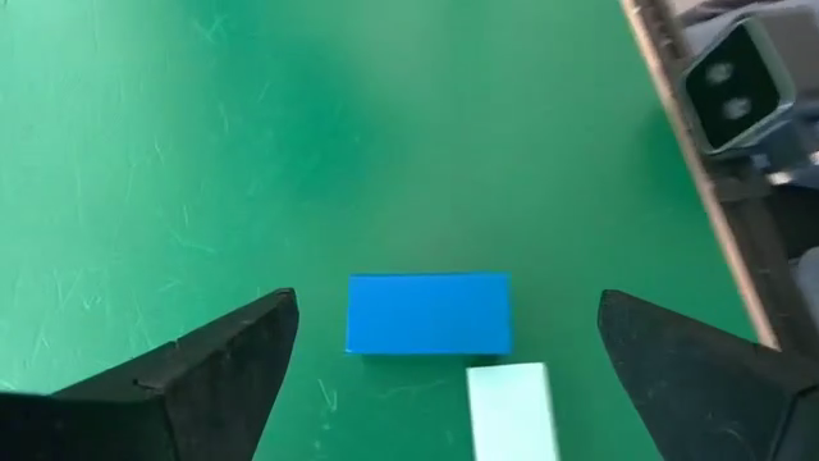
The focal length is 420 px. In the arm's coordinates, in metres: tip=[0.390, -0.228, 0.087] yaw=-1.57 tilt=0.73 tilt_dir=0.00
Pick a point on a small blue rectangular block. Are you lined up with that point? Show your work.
Small blue rectangular block: pixel (429, 314)
Going straight down, the gripper lands at: (443, 327)
Error right in the picture ~ -0.005 m
Error up in the picture ~ 0.004 m
Picture right, in the arm's axes = (cos(yaw), sin(yaw)) = (cos(-1.57), sin(-1.57)) = (0.001, -1.000)
Picture up, in the arm's axes = (-sin(yaw), cos(yaw)) = (1.000, 0.001)
Move = error right * picture right + error up * picture up = -0.005 * (0.001, -1.000) + 0.004 * (1.000, 0.001) = (0.004, 0.005) m
Goal = tip + move = (0.390, -0.228) + (0.004, 0.005) = (0.394, -0.223) m
Length of the move = sqrt(0.004**2 + 0.005**2) = 0.006 m
Lined up (within 0.02 m)? 0.006 < 0.02, so yes
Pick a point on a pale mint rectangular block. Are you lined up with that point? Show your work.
Pale mint rectangular block: pixel (513, 410)
Going straight down, the gripper lands at: (443, 327)
Error right in the picture ~ 0.026 m
Error up in the picture ~ -0.027 m
Picture right, in the arm's axes = (cos(yaw), sin(yaw)) = (cos(-1.57), sin(-1.57)) = (0.001, -1.000)
Picture up, in the arm's axes = (-sin(yaw), cos(yaw)) = (1.000, 0.001)
Move = error right * picture right + error up * picture up = 0.026 * (0.001, -1.000) + (-0.027) * (1.000, 0.001) = (-0.027, -0.026) m
Goal = tip + move = (0.390, -0.228) + (-0.027, -0.026) = (0.363, -0.254) m
Length of the move = sqrt((-0.027)**2 + (-0.026)**2) = 0.037 m
Lined up (within 0.02 m)? 0.037 >= 0.02, so no
